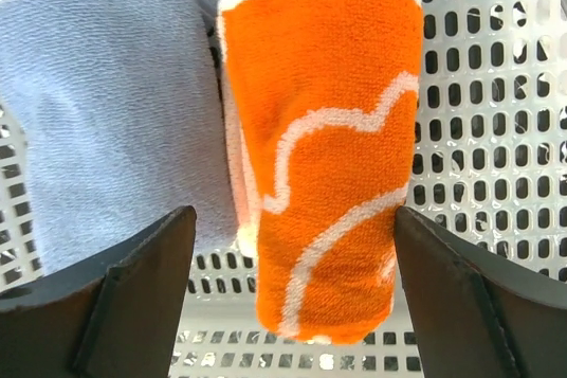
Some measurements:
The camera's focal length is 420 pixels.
[request] If the end effector travels 5.7 cm straight along where it's pointed, does it stop short of the orange towel at [321, 46]? Return a boolean.
[reply] false
[request] Would the hand remain short of the light blue towel at [93, 47] following a 3 cm forward move along its axis? Return a boolean.
[reply] true
[request] Could you tell me how far to the left or right the light blue towel at [93, 47] is from the fingers?
[reply] left by 7.8 cm
